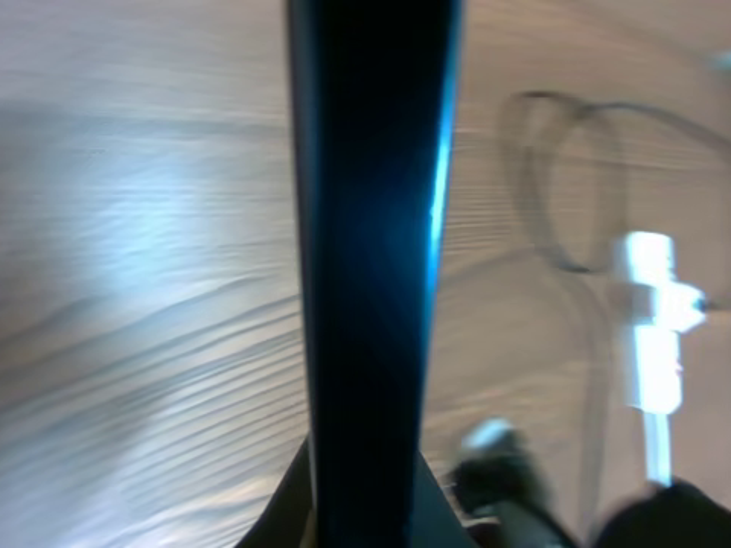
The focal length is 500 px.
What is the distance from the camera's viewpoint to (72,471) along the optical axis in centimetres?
23.6

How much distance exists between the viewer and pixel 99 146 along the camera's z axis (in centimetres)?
24.5

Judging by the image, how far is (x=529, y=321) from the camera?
1.493ft

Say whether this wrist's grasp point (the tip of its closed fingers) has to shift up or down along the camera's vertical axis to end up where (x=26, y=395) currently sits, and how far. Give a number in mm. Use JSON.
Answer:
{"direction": "down", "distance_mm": 22}

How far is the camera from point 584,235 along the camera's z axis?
1.687 ft

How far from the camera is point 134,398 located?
0.254 m

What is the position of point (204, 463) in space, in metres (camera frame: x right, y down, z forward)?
(-0.090, 0.106, 0.275)

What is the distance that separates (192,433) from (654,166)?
0.611 m

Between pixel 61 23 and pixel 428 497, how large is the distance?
27.5 centimetres

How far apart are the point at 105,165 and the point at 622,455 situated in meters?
0.589

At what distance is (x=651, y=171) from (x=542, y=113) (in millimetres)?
231

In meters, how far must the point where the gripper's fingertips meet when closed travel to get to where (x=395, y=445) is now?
0.041

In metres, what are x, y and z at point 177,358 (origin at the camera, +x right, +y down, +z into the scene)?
(-0.102, 0.046, 0.267)

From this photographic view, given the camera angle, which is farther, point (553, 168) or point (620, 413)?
point (620, 413)

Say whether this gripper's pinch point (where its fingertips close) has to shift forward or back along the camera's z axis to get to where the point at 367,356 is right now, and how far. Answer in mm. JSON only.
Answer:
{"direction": "back", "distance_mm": 44}

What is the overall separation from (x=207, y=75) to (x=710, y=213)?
0.750m

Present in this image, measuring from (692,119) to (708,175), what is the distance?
0.095 m

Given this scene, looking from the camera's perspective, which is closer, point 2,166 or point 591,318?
point 2,166

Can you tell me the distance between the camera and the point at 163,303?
0.862 ft

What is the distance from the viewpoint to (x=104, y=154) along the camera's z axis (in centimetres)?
24.7

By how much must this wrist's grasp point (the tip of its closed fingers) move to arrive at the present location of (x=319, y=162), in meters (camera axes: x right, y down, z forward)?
(-0.003, -0.044, -0.052)

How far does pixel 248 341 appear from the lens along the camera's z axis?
29.2cm

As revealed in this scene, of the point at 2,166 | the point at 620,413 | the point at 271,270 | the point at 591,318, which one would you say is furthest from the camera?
the point at 620,413

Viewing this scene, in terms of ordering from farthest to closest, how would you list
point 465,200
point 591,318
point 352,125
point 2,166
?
1. point 591,318
2. point 465,200
3. point 2,166
4. point 352,125

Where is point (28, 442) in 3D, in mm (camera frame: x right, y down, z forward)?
(-156, 78, 226)

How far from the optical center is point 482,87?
419 millimetres

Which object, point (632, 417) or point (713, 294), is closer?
point (632, 417)
